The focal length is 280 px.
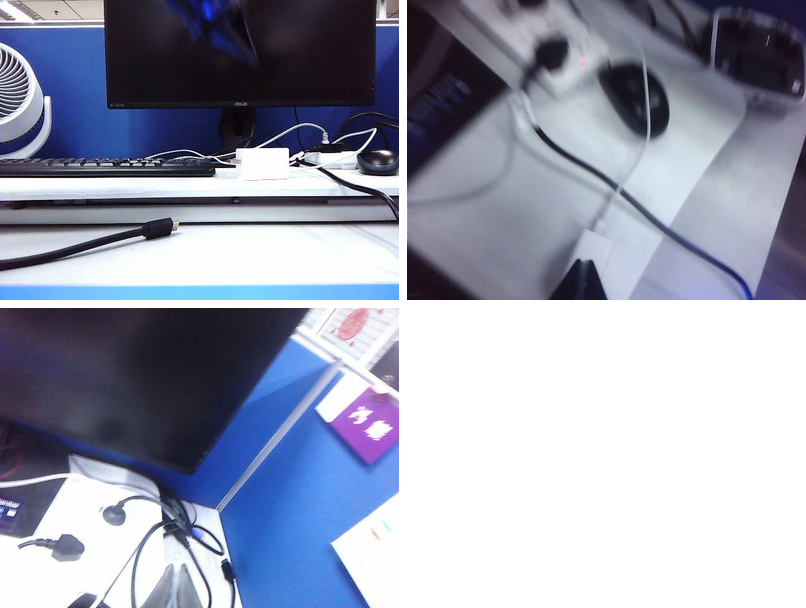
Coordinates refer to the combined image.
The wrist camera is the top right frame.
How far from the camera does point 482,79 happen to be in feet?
1.02

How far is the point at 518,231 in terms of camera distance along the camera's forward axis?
268 millimetres

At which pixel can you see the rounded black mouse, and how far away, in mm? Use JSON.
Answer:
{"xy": [635, 98], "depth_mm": 310}

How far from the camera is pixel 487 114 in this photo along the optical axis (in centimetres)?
30.5

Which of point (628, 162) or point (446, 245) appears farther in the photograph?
point (628, 162)

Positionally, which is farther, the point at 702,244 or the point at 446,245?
the point at 702,244

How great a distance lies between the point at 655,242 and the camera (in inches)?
11.31

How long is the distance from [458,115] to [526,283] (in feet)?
0.58

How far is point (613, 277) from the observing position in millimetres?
268

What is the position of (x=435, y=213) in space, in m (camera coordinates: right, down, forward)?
(-0.161, 0.057, 0.260)

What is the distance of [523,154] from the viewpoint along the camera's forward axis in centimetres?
29.6

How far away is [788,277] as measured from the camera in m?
0.38

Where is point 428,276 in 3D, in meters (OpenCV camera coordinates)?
(-0.152, 0.104, 0.234)

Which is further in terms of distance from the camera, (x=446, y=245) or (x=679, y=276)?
(x=679, y=276)

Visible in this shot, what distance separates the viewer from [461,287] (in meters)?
0.24

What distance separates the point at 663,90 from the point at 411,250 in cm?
28.8

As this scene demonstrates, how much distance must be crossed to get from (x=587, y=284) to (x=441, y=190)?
0.24 m

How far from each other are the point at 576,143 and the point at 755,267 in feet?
0.88
